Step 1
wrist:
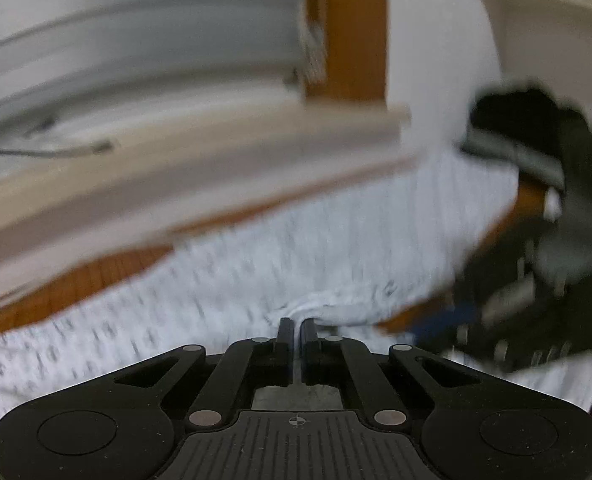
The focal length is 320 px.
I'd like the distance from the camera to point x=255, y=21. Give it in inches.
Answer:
14.5 in.
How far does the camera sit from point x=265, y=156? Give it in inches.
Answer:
15.5 in.
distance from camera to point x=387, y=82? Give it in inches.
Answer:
18.1 in.
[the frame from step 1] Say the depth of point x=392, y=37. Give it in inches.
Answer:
16.6 in.
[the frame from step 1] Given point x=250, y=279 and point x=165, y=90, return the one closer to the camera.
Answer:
Point x=250, y=279.
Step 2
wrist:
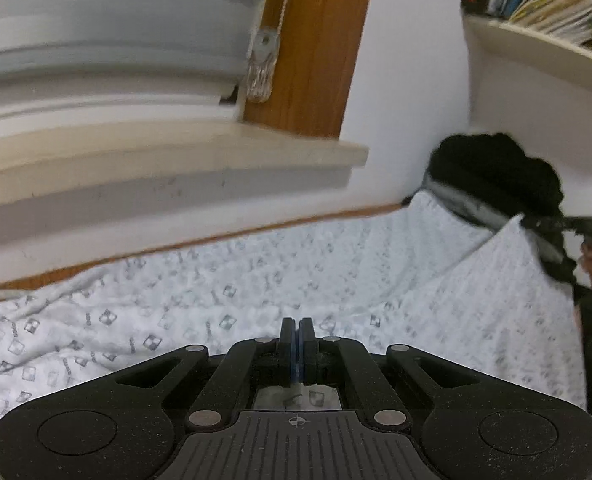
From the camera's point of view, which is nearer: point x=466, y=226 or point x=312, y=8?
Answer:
Point x=312, y=8.
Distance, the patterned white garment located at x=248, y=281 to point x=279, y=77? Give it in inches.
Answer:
9.6 in.
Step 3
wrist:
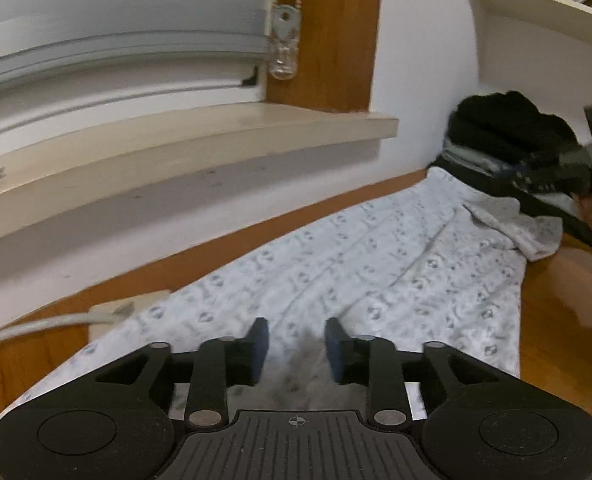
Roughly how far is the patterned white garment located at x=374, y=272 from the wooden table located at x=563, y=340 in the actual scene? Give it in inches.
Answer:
7.8 in.
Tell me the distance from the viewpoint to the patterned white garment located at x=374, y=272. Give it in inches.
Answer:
10.3 in.
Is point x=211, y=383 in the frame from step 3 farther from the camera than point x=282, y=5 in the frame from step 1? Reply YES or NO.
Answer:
NO.
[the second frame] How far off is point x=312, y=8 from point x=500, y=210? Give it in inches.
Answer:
20.0 in.
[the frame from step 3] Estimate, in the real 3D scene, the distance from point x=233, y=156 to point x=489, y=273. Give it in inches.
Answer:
10.5 in.
